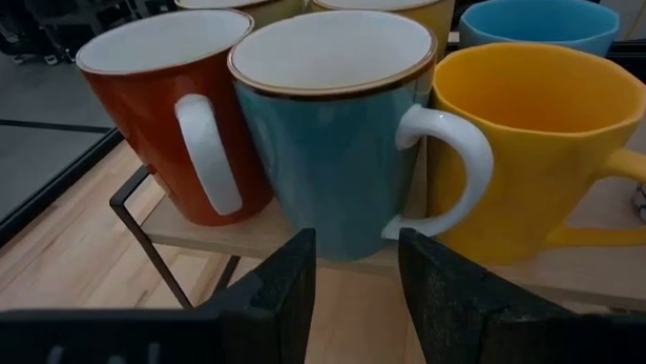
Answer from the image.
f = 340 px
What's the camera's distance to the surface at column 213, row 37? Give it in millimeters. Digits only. 196
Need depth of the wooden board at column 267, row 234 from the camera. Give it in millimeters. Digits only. 231
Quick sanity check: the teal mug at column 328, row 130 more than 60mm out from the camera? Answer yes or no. Yes.
